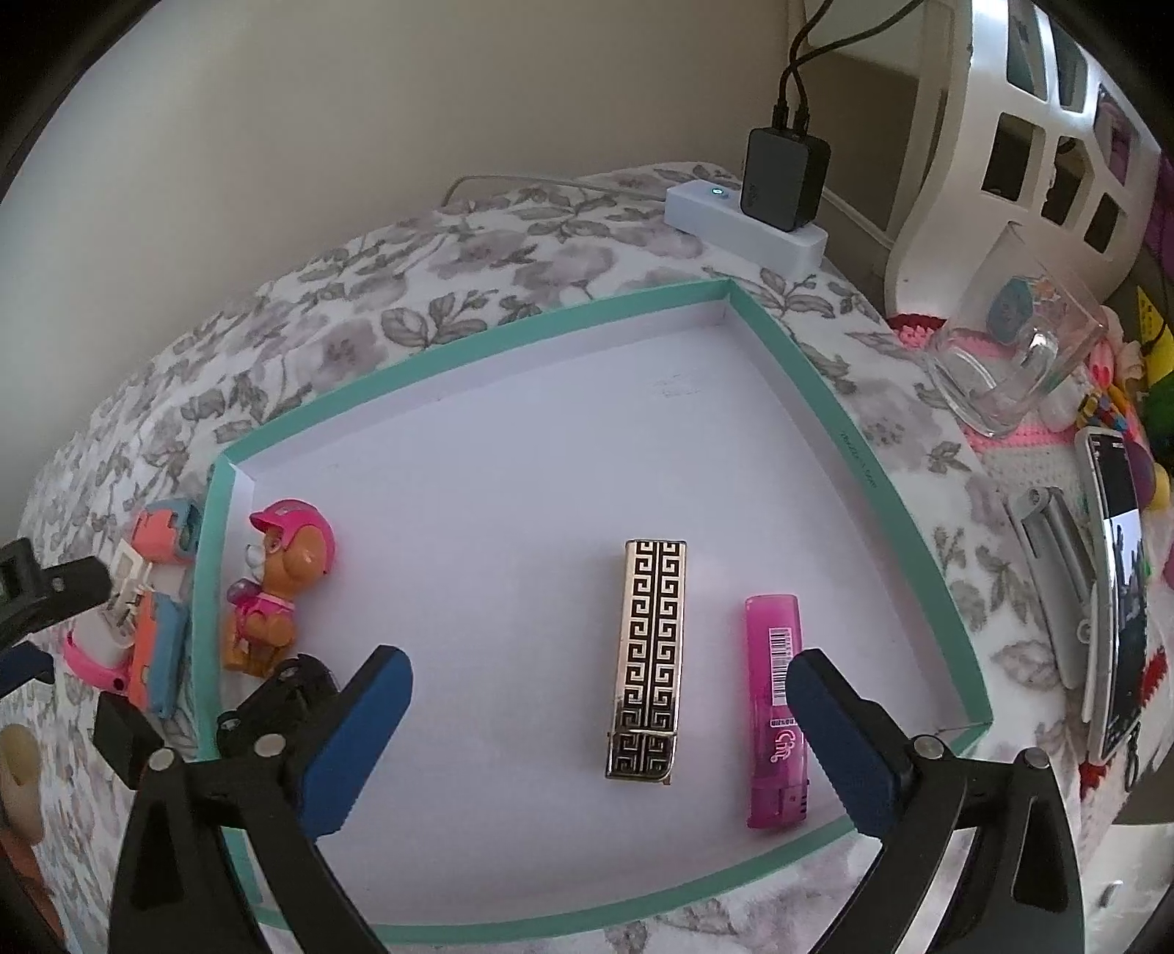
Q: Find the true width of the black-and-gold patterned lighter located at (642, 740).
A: about 1.9 cm
